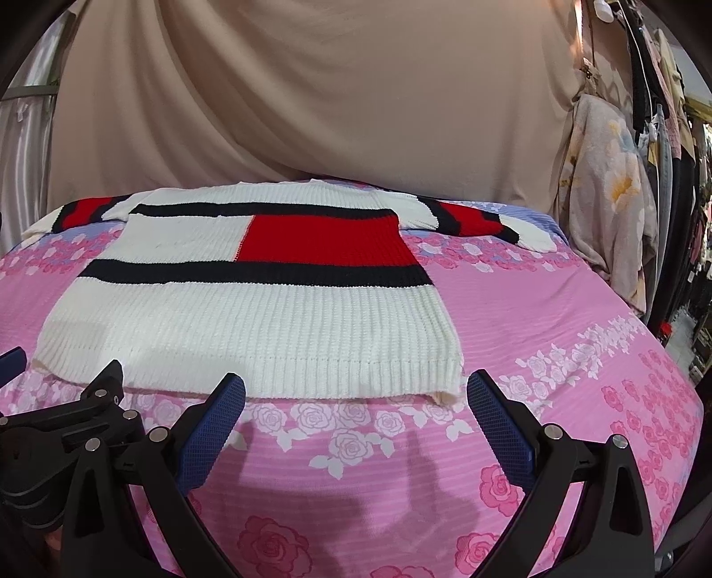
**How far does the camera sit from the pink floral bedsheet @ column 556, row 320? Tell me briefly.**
29 cm from the camera.

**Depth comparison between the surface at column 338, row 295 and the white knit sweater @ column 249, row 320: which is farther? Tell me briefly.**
My answer is the surface at column 338, row 295.

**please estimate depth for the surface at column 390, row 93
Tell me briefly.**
Its depth is about 44 cm.

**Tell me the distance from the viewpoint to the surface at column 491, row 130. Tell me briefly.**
Looks like 52 cm.

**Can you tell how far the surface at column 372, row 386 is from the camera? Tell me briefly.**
It's about 17 cm away.

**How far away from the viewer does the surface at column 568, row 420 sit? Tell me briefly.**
16 cm from the camera.

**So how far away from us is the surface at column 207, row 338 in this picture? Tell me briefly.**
The depth is 18 cm.

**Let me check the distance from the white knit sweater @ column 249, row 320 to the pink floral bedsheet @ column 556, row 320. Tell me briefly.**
approx 35 cm

